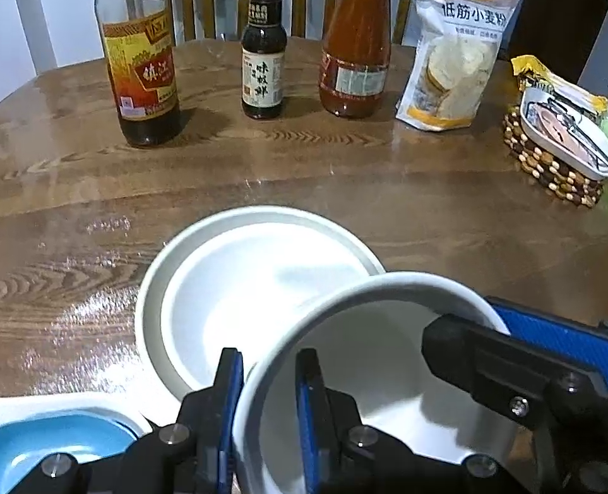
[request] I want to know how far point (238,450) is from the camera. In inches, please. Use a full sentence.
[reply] The scene depth at point (238,450) is 3.2 inches.
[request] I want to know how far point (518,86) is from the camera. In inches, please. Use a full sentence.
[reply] The scene depth at point (518,86) is 23.0 inches.
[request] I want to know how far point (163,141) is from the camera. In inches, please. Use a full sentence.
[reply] The scene depth at point (163,141) is 14.5 inches.
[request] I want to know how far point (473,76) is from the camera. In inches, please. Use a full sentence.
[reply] The scene depth at point (473,76) is 14.8 inches.
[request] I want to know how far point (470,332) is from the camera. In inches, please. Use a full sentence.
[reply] The scene depth at point (470,332) is 3.6 inches.
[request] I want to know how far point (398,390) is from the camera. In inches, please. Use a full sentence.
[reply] The scene depth at point (398,390) is 4.9 inches.
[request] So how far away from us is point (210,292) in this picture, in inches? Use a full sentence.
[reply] Point (210,292) is at a depth of 8.8 inches.
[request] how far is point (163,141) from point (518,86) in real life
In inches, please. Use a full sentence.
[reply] As the crow flies, point (518,86) to point (163,141) is 23.8 inches.
